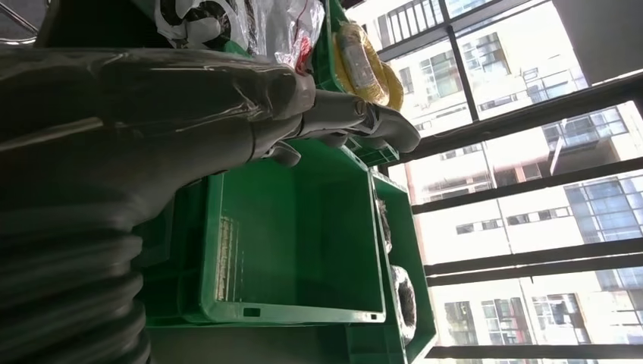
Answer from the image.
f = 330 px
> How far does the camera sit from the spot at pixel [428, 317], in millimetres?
759 millimetres
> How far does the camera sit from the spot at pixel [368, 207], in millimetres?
612 millimetres
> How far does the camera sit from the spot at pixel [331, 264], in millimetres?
612 millimetres
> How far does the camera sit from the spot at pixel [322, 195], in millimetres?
675 millimetres
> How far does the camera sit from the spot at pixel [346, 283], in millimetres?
585 millimetres
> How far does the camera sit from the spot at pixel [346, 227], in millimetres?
623 millimetres
